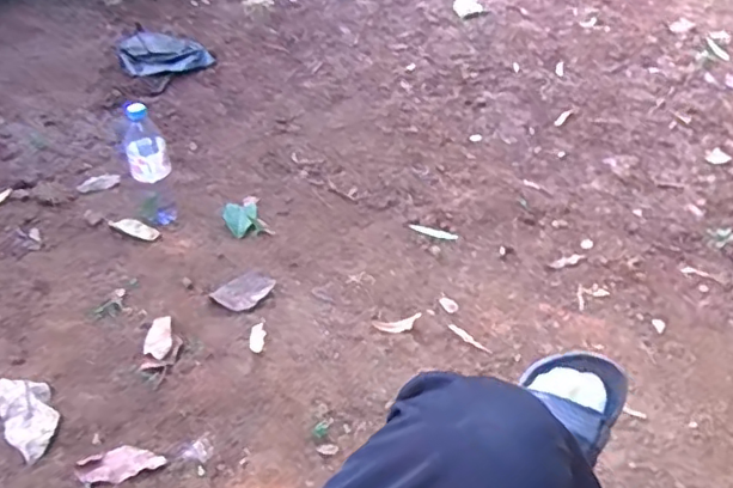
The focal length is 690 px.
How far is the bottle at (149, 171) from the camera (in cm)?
125.3
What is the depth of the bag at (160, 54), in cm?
181.3
